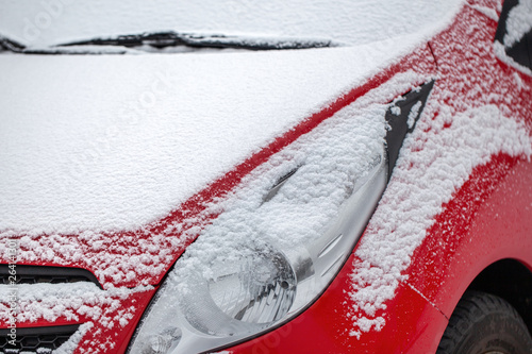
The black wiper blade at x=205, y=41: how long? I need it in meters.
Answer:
Around 0.59 m.
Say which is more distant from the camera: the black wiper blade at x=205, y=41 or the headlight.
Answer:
The black wiper blade.
